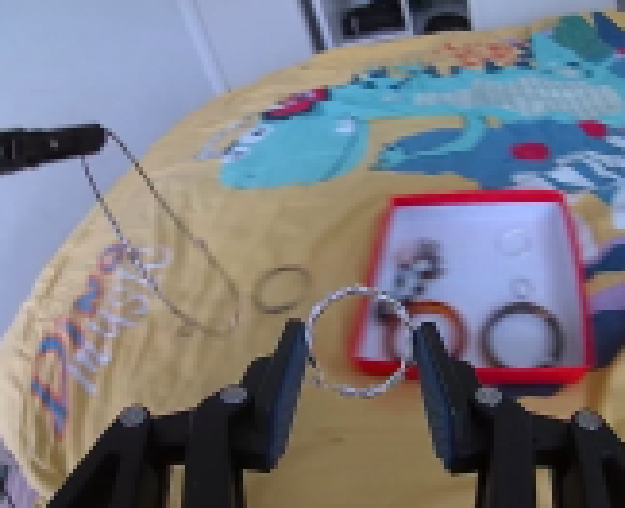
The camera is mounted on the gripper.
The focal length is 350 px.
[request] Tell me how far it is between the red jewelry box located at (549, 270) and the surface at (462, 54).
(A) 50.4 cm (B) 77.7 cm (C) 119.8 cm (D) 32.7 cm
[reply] B
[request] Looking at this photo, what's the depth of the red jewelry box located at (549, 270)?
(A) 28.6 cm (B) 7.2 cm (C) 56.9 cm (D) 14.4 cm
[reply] A
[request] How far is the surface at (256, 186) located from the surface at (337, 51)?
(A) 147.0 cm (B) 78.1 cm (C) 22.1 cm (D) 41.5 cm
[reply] B
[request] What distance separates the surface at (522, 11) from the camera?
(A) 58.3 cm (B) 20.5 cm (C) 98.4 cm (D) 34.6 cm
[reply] C
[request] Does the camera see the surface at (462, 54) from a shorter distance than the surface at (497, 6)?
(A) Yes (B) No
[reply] A
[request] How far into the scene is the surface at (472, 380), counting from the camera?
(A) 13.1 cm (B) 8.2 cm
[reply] B
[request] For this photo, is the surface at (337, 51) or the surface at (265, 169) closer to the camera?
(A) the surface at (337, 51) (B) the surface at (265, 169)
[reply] B
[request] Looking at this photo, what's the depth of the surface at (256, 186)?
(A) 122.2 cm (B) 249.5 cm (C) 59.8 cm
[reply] C
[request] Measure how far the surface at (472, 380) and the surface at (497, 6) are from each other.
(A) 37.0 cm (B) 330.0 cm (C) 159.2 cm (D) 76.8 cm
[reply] C
